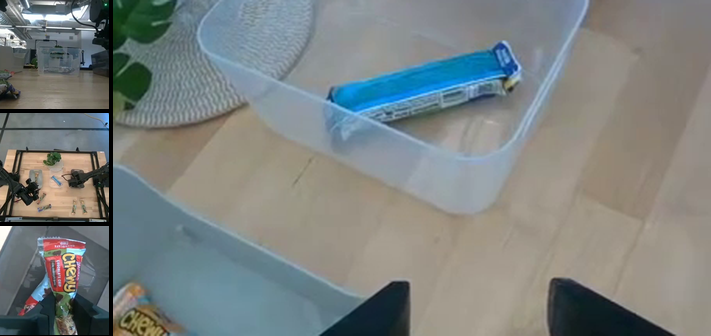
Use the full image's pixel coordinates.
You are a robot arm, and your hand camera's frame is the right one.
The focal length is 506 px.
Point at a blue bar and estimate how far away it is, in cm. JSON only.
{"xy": [425, 84], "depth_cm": 33.1}
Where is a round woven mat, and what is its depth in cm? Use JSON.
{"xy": [191, 72], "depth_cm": 37.7}
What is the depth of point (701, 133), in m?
0.332
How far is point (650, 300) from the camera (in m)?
0.288
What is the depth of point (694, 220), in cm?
30.7
